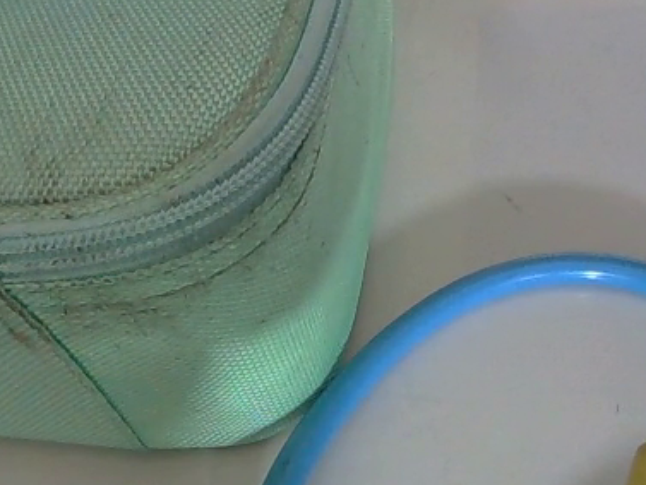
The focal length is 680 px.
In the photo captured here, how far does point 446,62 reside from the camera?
0.836ft

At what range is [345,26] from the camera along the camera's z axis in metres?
0.146

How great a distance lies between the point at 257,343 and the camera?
0.143 metres

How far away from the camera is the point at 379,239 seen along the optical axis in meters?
0.206

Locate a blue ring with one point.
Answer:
(425, 371)

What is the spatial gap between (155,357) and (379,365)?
6.3cm

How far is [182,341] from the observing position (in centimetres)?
13.2

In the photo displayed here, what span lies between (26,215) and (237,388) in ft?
0.210

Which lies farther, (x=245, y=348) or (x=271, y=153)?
(x=245, y=348)

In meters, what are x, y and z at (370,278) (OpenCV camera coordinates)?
(0.014, 0.010, 0.198)

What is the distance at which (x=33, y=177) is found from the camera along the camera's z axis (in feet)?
0.366

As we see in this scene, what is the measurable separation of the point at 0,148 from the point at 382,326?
109mm

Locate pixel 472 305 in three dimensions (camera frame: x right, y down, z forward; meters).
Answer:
(0.040, 0.017, 0.184)

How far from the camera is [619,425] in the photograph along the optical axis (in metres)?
0.163

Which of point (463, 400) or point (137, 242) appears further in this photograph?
point (463, 400)

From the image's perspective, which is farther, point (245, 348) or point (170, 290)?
point (245, 348)

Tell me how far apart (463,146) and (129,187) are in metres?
0.145

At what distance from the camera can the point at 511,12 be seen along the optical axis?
0.270 m
